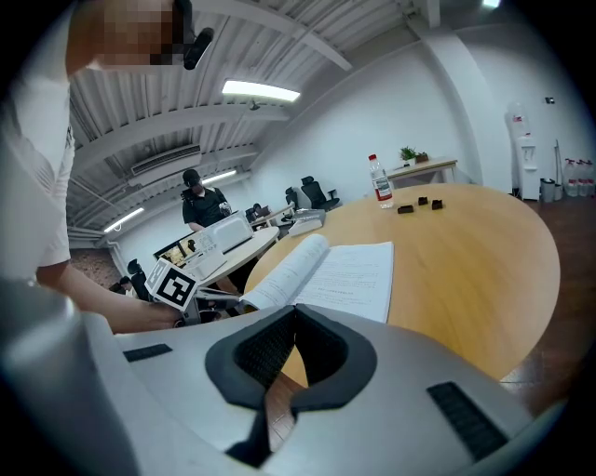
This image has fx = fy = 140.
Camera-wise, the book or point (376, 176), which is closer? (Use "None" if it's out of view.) The book
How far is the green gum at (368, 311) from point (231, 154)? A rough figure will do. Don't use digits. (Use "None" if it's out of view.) None
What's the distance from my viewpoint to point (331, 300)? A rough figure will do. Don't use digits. Twenty-three centimetres
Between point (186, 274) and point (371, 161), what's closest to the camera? Point (186, 274)
